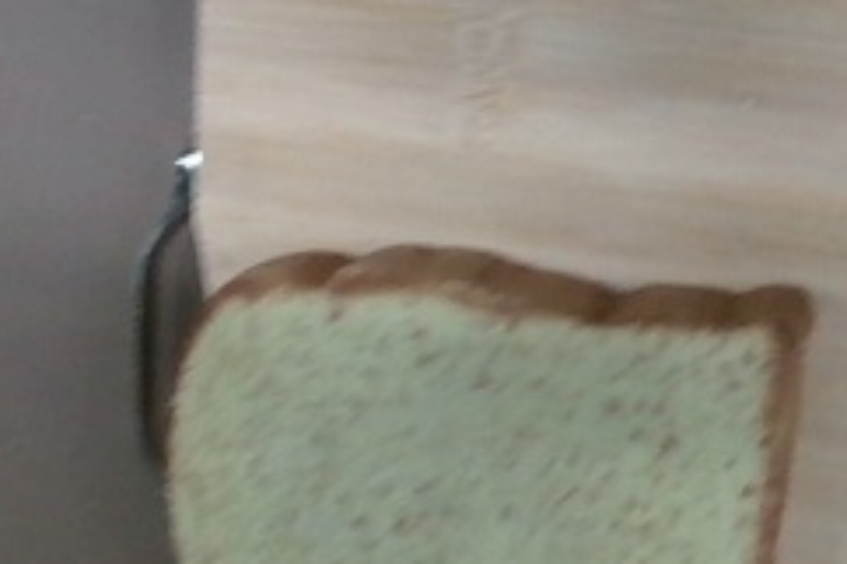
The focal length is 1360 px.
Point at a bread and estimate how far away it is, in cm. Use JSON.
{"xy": [474, 481], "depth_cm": 30.2}
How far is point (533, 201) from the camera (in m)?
0.302
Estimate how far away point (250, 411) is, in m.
0.313
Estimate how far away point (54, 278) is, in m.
0.353
